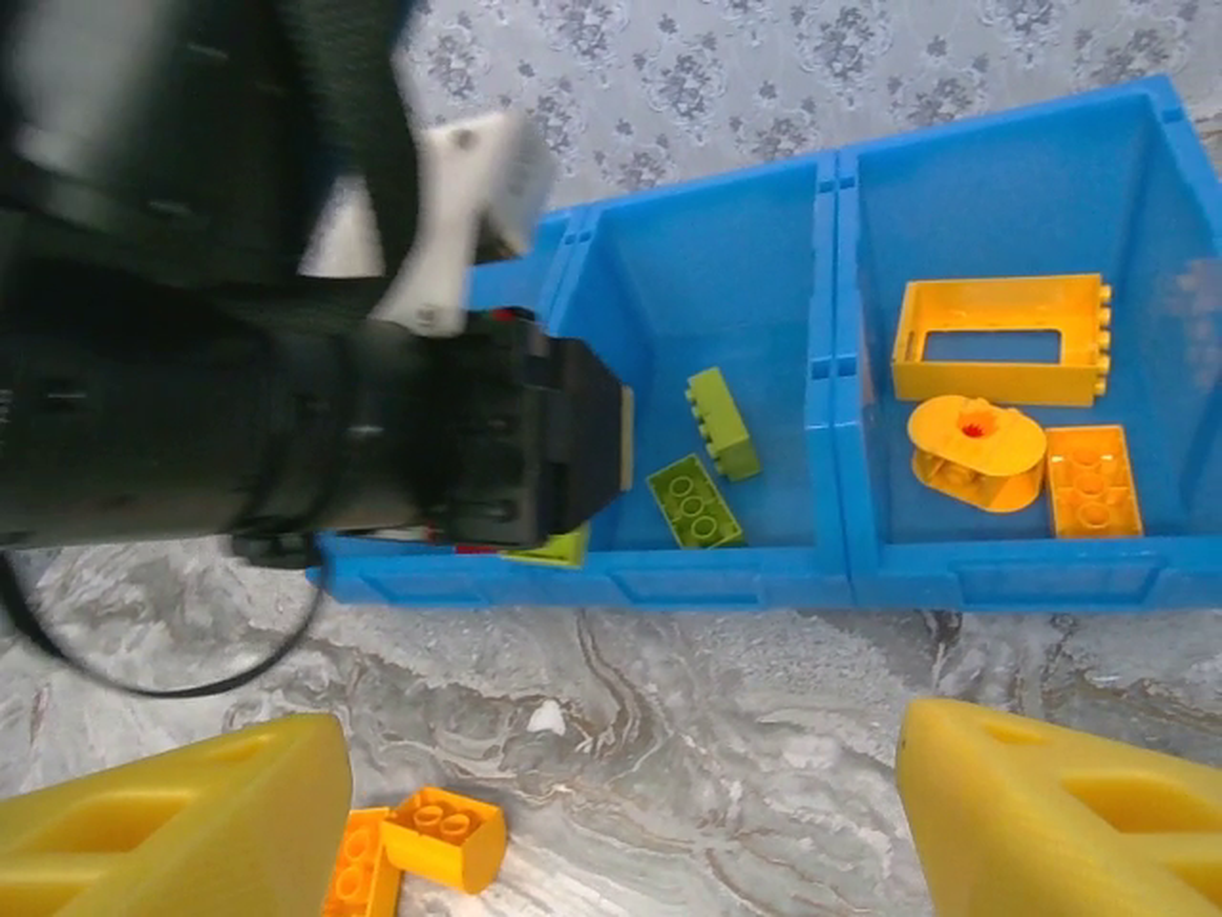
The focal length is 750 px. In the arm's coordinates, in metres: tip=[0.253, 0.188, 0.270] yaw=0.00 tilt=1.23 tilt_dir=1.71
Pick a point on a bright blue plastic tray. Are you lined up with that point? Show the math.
Bright blue plastic tray: at (833, 383)
Spot straight below the gripper: below the image
Gap right in the image ~ 0.044 m
Gap up in the image ~ 0.194 m
Image right, in the arm's axes = (cos(yaw), sin(yaw)) = (cos(0.00), sin(0.00)) = (1.000, 0.000)
Image up, in the arm's axes = (-sin(yaw), cos(yaw)) = (0.000, 1.000)
Move = gap right * image right + gap up * image up = 0.044 * (1.000, 0.000) + 0.194 * (0.000, 1.000) = (0.044, 0.194) m
New position = tip + move = (0.253, 0.188) + (0.044, 0.194) = (0.297, 0.382) m
Distance to move = sqrt(0.044**2 + 0.194**2) = 0.199 m
Lined up (within 0.02 m)? 0.199 >= 0.02, so no
